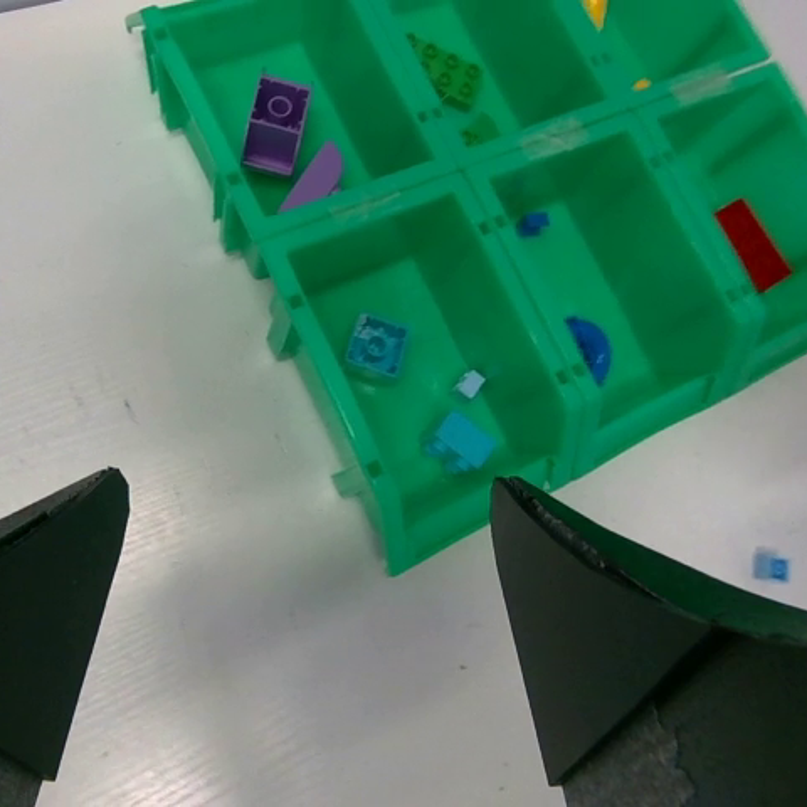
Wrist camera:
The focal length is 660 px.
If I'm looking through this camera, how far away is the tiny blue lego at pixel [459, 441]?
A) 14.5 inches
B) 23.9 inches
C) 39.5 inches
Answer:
A)
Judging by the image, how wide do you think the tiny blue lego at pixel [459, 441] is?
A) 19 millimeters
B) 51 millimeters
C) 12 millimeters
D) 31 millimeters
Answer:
D)
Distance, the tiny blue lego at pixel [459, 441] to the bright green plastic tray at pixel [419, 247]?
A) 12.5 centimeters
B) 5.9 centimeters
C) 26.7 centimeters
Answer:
A)
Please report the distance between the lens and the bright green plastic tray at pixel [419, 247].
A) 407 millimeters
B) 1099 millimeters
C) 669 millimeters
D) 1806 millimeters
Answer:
A)
